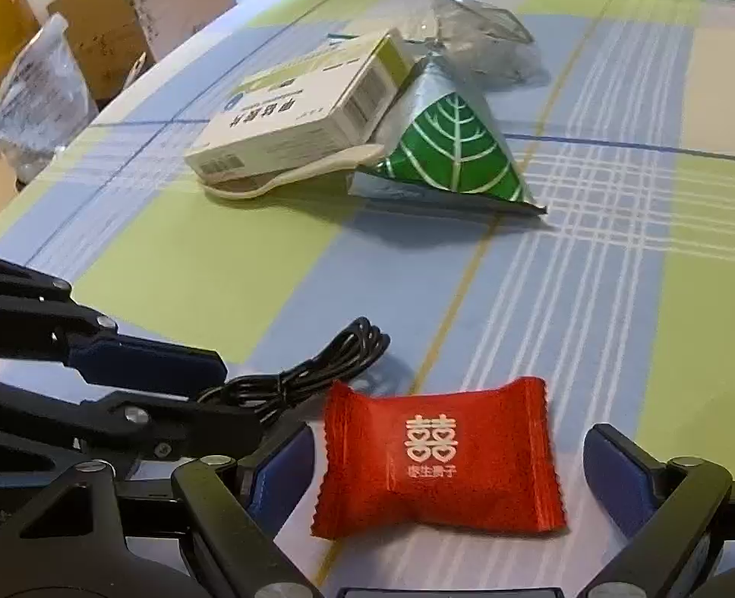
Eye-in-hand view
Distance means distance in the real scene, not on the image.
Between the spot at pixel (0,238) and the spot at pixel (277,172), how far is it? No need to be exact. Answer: 26cm
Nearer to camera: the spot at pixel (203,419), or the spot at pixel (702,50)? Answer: the spot at pixel (203,419)
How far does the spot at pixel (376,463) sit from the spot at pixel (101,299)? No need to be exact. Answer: 20cm
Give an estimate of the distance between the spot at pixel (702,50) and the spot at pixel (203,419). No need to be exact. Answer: 36cm
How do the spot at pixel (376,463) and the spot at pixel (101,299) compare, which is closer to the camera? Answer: the spot at pixel (376,463)
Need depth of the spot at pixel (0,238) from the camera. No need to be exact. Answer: 37cm
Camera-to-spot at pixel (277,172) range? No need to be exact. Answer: 27cm
